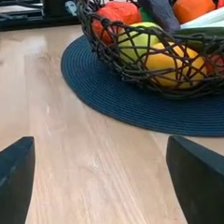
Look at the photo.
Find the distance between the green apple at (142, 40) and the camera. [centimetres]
34.9 cm

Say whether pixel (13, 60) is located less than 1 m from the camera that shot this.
yes

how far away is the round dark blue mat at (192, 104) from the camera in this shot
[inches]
16.2 in

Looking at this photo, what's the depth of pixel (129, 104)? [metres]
0.407 m

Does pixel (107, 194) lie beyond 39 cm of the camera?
no

